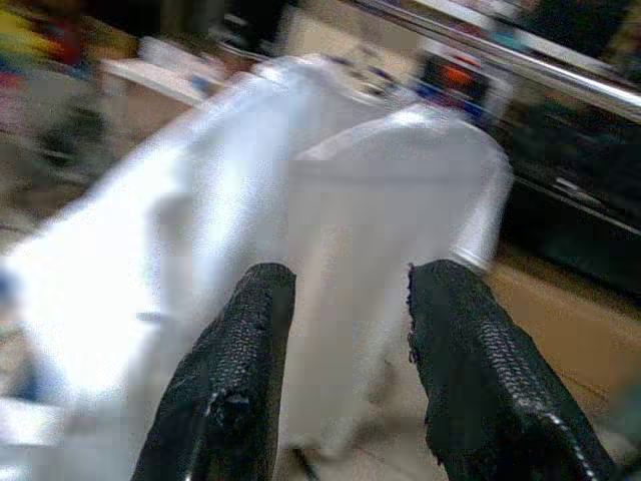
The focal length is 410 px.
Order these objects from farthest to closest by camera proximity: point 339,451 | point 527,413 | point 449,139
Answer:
point 339,451 → point 449,139 → point 527,413

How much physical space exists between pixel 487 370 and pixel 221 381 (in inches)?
1.61

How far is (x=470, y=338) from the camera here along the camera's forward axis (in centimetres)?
6.8

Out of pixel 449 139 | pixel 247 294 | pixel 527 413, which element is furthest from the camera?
pixel 449 139

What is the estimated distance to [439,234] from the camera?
54.6cm

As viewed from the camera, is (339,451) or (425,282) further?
(339,451)

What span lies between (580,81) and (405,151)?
19.7 cm

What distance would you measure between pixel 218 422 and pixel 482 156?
512 millimetres

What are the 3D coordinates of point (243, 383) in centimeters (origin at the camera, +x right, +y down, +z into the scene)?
(-1.2, 2.2, 6.0)

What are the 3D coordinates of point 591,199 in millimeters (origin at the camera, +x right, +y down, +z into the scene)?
(609, -76, 896)

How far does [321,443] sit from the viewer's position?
0.779m

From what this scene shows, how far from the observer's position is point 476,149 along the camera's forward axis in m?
0.501

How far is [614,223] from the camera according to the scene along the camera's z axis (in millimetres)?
878

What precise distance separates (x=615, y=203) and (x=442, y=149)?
2.080 feet

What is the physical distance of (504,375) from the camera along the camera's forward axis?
0.198ft

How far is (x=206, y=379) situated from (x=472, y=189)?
51.2cm

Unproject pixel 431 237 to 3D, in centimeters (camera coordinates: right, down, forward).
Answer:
(15.1, 0.5, 54.9)

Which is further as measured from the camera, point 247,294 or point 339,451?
point 339,451

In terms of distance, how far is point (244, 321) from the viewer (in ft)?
0.231

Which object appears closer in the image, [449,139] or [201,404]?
[201,404]

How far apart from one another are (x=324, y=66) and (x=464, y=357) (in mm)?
546

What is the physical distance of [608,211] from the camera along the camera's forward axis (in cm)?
87.8

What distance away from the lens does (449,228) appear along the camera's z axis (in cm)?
54.1
